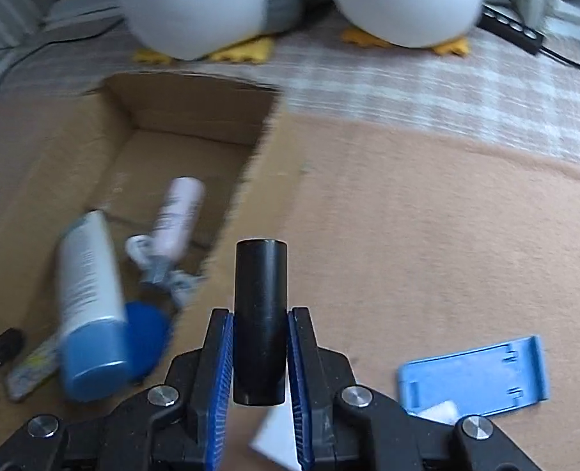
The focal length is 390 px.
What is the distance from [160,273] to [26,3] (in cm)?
57.6

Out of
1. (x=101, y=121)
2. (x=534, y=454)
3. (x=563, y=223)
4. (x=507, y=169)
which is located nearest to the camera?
(x=534, y=454)

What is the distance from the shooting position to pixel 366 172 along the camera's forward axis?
0.803 ft

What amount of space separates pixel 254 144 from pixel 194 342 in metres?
0.144

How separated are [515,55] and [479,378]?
0.250 meters

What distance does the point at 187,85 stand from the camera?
23.7cm

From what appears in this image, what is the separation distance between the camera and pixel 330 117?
0.882 feet

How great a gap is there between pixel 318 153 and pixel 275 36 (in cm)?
14.7

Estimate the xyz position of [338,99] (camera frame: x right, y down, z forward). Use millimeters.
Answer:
(37, -100, 278)

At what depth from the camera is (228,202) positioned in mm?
249

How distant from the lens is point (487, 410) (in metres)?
0.168

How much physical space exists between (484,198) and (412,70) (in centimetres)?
12.0

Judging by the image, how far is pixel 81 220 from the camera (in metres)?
0.255

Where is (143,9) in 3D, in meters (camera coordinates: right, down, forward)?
(-0.122, -0.192, 0.279)

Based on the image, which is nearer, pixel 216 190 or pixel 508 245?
pixel 508 245

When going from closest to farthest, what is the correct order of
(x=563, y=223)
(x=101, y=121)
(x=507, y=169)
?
(x=563, y=223) → (x=507, y=169) → (x=101, y=121)

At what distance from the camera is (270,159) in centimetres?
19.5

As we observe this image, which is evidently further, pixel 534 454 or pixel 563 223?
pixel 563 223

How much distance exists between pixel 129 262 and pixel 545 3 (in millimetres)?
403

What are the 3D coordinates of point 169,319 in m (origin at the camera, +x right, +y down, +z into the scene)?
(-0.072, 0.051, 0.225)

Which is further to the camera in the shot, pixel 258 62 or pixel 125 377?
pixel 258 62

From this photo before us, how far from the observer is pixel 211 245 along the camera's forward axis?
9.40 inches

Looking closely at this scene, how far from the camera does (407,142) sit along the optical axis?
0.246 meters
